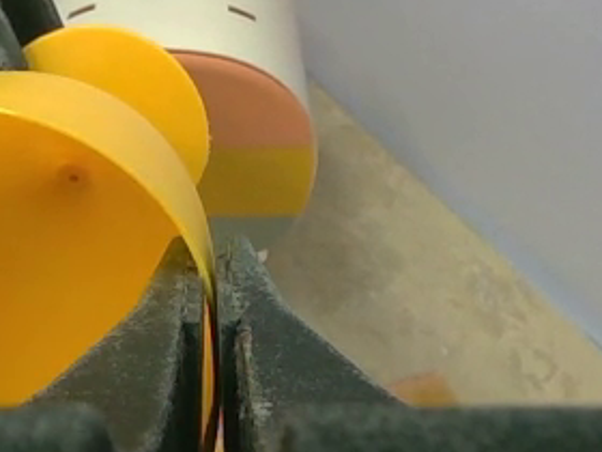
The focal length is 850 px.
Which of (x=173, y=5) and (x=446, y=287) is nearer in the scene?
(x=173, y=5)

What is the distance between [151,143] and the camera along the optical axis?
0.155m

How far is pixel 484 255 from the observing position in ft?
2.594

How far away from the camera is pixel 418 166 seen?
33.29 inches

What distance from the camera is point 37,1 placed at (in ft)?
0.930

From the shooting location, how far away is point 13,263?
182mm

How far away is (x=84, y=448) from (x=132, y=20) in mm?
556

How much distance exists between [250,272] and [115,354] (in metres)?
0.034

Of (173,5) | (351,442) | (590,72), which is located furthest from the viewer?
(590,72)

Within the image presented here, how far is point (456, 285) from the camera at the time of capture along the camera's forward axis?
2.515 feet

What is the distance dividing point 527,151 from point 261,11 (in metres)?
0.262

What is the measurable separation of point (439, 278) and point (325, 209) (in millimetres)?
122

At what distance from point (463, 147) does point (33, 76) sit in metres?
0.657

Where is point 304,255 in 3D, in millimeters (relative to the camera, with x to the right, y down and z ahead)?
(1, 25, 771)

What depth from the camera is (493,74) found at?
716 mm

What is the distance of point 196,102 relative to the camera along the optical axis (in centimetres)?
27.6

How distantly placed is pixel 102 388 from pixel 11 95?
0.254 feet

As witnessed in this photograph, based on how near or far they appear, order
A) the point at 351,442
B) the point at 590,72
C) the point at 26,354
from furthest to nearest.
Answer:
1. the point at 590,72
2. the point at 26,354
3. the point at 351,442

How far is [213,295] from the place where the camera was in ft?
0.393

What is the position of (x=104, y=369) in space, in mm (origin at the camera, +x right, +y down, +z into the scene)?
(-21, 15, 88)

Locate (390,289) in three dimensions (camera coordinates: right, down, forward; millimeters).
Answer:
(76, 54, 758)

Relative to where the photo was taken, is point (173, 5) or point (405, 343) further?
point (405, 343)

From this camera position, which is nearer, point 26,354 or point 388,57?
point 26,354
